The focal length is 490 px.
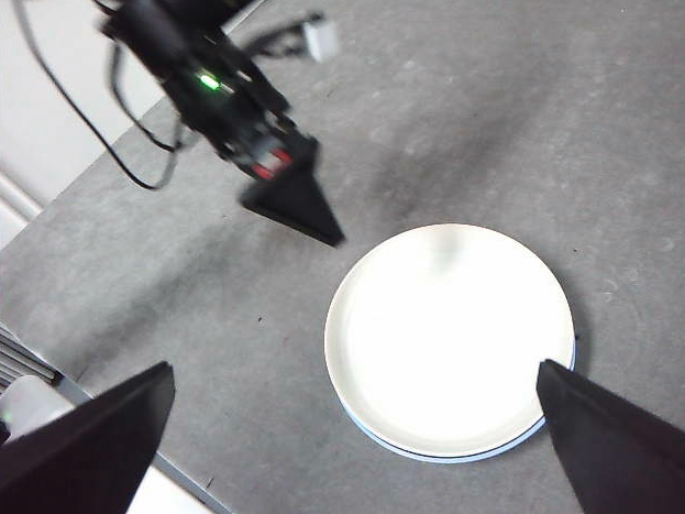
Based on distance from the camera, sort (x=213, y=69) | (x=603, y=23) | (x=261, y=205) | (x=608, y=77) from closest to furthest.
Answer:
1. (x=213, y=69)
2. (x=261, y=205)
3. (x=608, y=77)
4. (x=603, y=23)

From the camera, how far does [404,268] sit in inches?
18.83

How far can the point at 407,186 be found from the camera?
0.559 metres

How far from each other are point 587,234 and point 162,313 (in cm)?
45.0

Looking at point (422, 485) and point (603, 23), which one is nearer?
point (422, 485)

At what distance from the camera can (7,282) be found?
692 millimetres

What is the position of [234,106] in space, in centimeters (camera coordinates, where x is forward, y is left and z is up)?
(33.5, 7.2, 10.1)

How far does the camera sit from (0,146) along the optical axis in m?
1.208

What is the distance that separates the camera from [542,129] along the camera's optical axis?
1.780ft

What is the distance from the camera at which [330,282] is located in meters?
0.514

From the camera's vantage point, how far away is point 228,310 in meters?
0.536

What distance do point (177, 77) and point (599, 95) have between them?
0.450 meters

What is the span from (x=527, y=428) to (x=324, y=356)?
18.8 cm

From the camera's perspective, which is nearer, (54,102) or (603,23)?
(603,23)

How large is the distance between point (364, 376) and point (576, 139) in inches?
13.16

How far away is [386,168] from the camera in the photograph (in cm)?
58.6

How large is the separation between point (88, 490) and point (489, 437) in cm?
33.1

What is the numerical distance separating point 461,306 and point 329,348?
0.408 ft

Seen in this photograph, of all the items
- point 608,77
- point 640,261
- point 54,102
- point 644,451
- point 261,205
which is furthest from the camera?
point 54,102

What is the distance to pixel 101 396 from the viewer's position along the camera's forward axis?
0.337 feet

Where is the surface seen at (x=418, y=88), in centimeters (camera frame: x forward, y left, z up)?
(65.6, -10.1, 22.3)

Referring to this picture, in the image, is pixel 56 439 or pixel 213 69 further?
pixel 213 69

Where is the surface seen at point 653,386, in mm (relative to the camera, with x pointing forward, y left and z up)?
(360, -229, -95)
